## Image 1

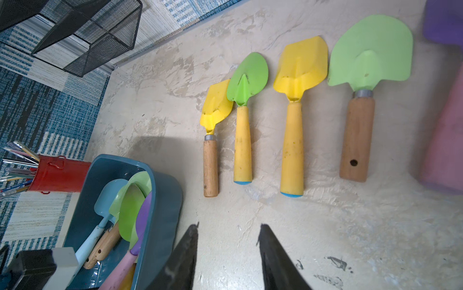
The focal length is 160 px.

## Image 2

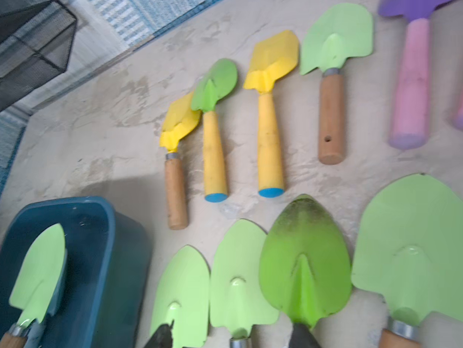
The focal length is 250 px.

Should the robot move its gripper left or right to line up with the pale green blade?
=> Right.
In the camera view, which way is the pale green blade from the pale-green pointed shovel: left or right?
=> Right.
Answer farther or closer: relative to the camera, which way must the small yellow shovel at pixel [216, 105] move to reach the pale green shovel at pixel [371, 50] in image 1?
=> Closer.
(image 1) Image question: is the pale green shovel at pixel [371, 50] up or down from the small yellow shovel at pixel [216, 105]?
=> Up.
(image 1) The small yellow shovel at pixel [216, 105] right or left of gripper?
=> Left.
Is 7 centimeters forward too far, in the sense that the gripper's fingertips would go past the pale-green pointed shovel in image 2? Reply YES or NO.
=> NO.
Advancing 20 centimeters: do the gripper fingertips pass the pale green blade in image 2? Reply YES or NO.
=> YES.
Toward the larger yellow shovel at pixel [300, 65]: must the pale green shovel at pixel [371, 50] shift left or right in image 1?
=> Left.
